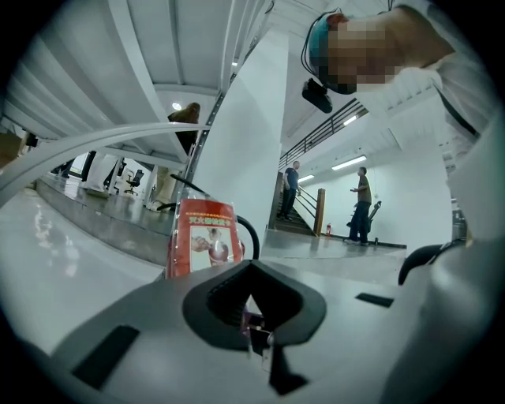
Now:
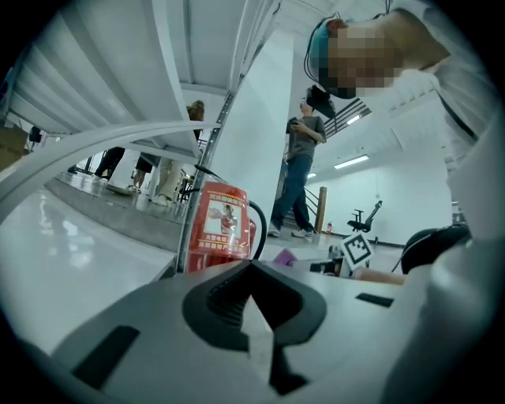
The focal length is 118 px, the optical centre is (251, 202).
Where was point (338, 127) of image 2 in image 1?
[335, 128]
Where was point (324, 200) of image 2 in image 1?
[323, 202]
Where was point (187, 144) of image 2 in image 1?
[171, 149]
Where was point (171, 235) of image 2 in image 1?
[159, 247]
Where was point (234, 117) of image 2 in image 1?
[223, 117]
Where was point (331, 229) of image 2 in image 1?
[330, 231]
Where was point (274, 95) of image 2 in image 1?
[268, 93]
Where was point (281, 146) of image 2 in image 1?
[276, 148]
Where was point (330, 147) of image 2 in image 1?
[327, 149]
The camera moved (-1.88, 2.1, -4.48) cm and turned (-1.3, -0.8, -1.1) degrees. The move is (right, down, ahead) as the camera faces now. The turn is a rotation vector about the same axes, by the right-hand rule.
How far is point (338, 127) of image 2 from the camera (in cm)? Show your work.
Same point in image 1: (335, 128)
Lens distortion: too large to triangulate
Depth by eye ≈ 281.6 cm
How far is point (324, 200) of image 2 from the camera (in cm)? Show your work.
Same point in image 1: (323, 202)
Lens distortion: too large to triangulate
Depth by eye ≈ 294.7 cm
